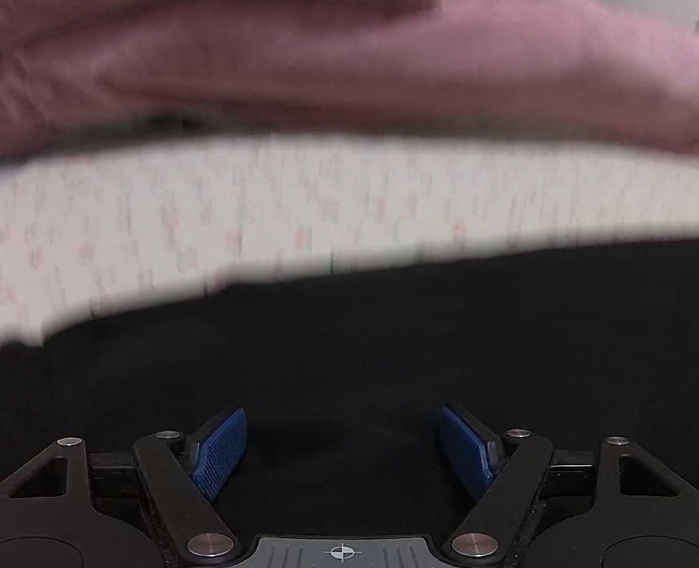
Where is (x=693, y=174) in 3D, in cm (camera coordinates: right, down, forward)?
(49.6, -16.4, 49.5)

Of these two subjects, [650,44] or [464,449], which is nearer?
[464,449]

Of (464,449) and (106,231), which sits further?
(106,231)

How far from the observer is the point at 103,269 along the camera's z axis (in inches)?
10.38

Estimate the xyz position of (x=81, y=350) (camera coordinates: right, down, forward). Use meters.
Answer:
(-0.131, 0.032, 0.190)

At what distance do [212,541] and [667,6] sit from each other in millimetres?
2452

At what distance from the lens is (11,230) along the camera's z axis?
0.987ft

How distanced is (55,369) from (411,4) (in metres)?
0.47

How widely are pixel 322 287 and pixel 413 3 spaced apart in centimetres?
37.0

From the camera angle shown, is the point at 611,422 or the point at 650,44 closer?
the point at 611,422

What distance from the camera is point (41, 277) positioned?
25.5cm

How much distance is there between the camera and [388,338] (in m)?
0.21

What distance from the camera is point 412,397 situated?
177 mm

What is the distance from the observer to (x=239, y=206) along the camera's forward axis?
1.081ft

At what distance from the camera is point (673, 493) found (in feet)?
0.21

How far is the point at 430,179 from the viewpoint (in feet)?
1.25

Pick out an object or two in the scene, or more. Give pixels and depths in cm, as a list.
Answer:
- floral bed sheet (132, 225): 30.8 cm

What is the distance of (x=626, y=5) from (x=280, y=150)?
241.8 cm
